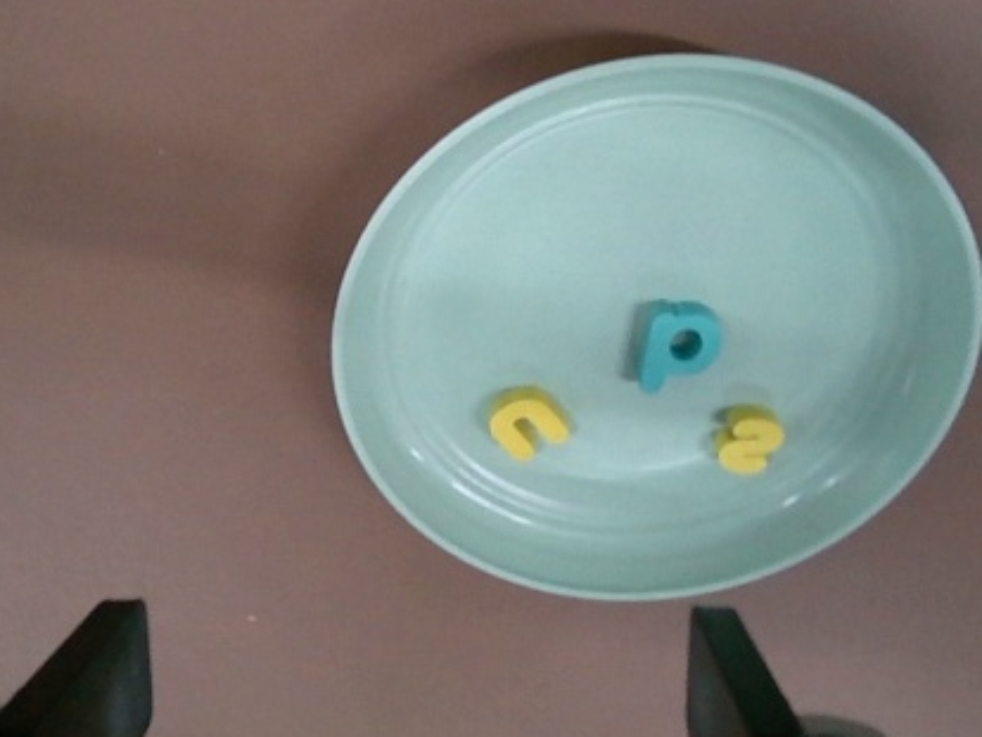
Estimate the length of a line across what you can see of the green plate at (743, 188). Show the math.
True size ≈ 19.5 cm
Edges: (339, 406), (975, 248)
Apparent size = √((975 − 339)² + (406 − 248)²) = 655 px
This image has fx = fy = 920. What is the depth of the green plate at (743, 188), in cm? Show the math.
Depth = focal length × true size ÷ apparent size = 920 × 19.5 ÷ 655 = 27.4 cm
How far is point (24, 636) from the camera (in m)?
0.383
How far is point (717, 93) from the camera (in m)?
0.255
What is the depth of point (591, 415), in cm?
31.9
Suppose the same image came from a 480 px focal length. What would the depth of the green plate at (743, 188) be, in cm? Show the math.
Depth = focal length × true size ÷ apparent size = 480 × 19.5 ÷ 655 = 14.3 cm
